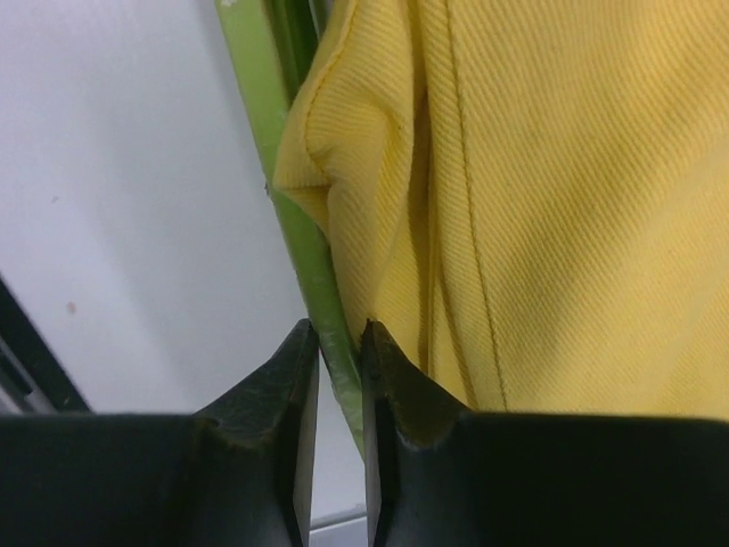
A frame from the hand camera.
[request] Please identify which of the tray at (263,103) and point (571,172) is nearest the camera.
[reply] tray at (263,103)
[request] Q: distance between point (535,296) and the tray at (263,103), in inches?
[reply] 4.1
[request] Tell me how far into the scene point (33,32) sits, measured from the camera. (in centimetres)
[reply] 15.0
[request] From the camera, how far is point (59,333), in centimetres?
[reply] 20.8
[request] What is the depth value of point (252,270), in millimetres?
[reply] 209
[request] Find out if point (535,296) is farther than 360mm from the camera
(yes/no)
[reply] no
